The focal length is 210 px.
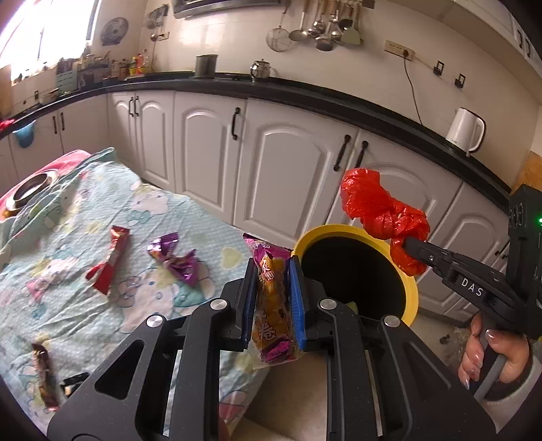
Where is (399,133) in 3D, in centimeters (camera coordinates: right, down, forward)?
(36.9, -23.6, 48.1)

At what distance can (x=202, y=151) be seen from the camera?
859mm

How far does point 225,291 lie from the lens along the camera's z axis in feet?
0.301

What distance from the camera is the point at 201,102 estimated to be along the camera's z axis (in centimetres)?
73.3

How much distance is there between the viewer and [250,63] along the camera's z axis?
1.064 meters

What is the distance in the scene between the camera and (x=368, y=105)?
3.015ft

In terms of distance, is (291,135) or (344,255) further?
(291,135)

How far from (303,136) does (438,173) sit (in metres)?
0.461

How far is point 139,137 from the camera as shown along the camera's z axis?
1.024 m

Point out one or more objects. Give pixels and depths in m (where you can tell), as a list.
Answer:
- table (85, 305)
- red wrapper (110, 260): 0.199 m
- purple foil wrapper (176, 258): 0.234 m
- cabinets (285, 176): 0.751 m

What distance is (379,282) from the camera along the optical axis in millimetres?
423

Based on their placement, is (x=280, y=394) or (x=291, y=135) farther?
(x=291, y=135)

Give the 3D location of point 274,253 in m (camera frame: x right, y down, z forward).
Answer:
(0.002, 0.021, 0.117)

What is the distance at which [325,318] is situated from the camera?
0.238 feet

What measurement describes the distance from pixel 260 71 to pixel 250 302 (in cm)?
119.6

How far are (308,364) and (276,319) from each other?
0.217 metres

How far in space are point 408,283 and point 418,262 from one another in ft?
0.809

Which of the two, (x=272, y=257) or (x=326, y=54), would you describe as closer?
(x=272, y=257)
